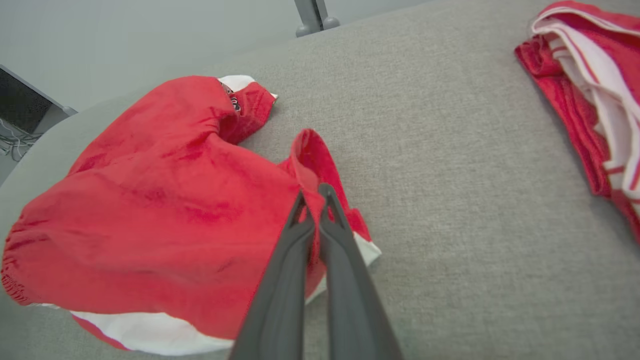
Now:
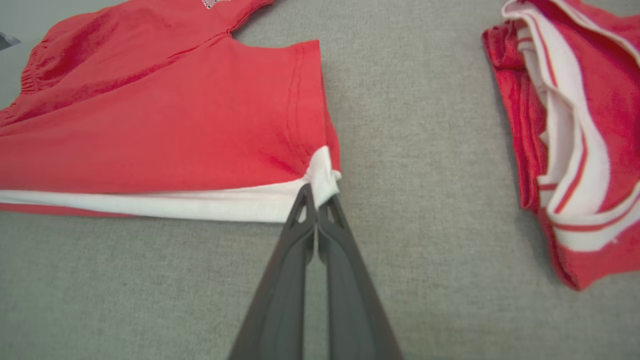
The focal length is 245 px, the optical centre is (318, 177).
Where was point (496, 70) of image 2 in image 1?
[536, 78]
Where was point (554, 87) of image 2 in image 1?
[597, 84]
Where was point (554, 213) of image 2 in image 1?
[630, 190]
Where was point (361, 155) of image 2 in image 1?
[428, 166]
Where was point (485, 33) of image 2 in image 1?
[517, 49]
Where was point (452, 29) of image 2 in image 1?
[485, 49]
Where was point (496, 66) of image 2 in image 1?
[535, 74]
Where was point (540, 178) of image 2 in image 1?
[605, 164]
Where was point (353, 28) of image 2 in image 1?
[393, 62]
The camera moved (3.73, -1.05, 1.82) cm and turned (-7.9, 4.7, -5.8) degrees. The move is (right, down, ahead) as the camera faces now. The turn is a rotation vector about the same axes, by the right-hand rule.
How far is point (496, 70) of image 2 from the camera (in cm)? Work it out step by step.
Match in image 1: (536, 78)
Lens distortion: too large to triangulate
Estimated depth ~ 16.4 cm
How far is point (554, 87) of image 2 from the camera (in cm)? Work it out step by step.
Match in image 1: (597, 84)
Lens distortion: too large to triangulate
Estimated depth ~ 12.8 cm
